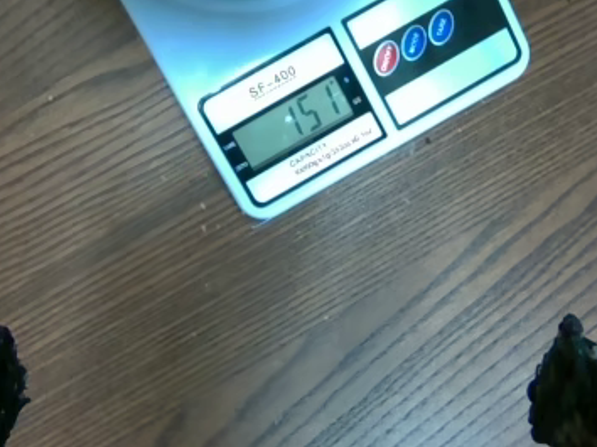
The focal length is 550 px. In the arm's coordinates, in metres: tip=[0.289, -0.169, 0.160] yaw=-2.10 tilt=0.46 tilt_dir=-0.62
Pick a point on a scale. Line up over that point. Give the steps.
Scale: pixel (316, 71)
Going straight down, the gripper lands at: (273, 239)
Gap right in the image ~ 0.018 m
Gap up in the image ~ 0.076 m
Image right, in the arm's axes = (cos(yaw), sin(yaw)) = (cos(-2.10), sin(-2.10)) = (-0.505, -0.863)
Image up, in the arm's axes = (-sin(yaw), cos(yaw)) = (0.863, -0.505)
Move = gap right * image right + gap up * image up = 0.018 * (-0.505, -0.863) + 0.076 * (0.863, -0.505) = (0.056, -0.054) m
Goal = tip + move = (0.289, -0.169) + (0.056, -0.054) = (0.345, -0.223) m
Length of the move = sqrt(0.056**2 + (-0.054)**2) = 0.078 m
Already lined up (within 0.02 m)? 0.078 >= 0.02, so no
